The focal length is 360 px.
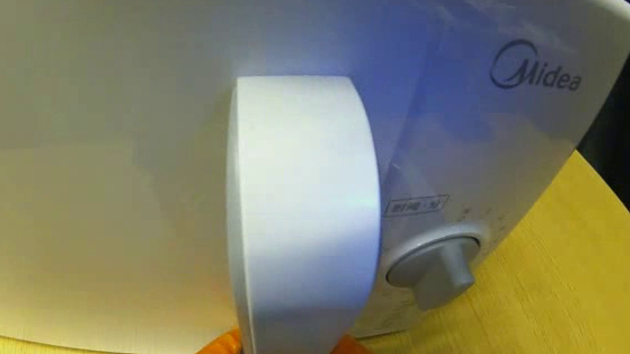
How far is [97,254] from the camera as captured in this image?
9.1 centimetres

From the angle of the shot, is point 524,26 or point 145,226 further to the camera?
point 145,226

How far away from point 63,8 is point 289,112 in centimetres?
4.3

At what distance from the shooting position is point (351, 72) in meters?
0.060

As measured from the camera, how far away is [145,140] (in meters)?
0.064

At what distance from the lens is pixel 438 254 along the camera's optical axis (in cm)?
10.6

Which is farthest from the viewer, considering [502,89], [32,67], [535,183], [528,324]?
[528,324]

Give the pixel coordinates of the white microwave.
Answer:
[72, 108]

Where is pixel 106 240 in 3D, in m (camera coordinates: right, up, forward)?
(-0.058, -0.020, 0.086)

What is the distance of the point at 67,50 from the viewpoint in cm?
4.6

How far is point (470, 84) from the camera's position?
6.6 centimetres

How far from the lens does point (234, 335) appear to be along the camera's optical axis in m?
0.128

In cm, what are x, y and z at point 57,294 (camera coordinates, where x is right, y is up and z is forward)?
(-10.4, -5.4, 11.0)

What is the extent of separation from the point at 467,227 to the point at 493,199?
0.014 meters

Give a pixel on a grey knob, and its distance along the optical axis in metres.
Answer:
(435, 270), 0.108 metres

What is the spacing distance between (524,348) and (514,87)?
0.249m

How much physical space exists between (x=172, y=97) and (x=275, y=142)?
0.024m

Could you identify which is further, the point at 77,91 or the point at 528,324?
the point at 528,324

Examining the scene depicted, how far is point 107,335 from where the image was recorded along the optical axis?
14.7 centimetres
